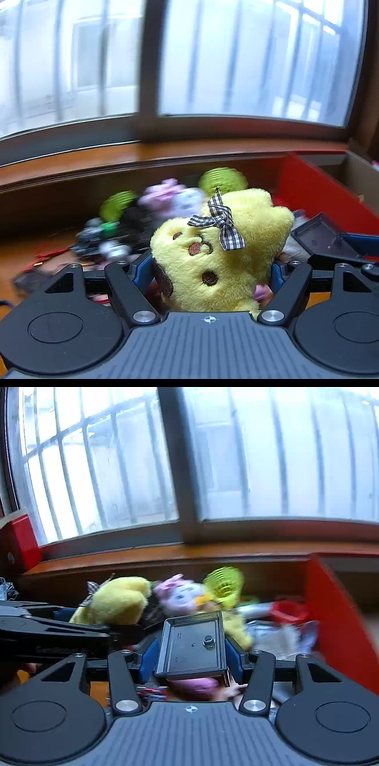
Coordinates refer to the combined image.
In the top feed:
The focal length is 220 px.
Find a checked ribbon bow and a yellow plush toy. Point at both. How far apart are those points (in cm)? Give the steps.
Checked ribbon bow: at (220, 226), depth: about 11.7 cm
Yellow plush toy: at (222, 251), depth: about 11.1 cm
Gap in the image plane: about 1.2 cm
Depth gap = 11.7 - 11.1 = 0.6 cm
Distance = sqrt(gap in the image plane^2 + depth gap^2) = sqrt(1.2^2 + 0.6^2) = 1.3 cm
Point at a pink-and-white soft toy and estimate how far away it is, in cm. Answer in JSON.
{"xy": [173, 196], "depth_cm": 29.9}
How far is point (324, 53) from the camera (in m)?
0.60
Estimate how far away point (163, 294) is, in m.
0.12
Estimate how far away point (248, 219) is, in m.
0.12
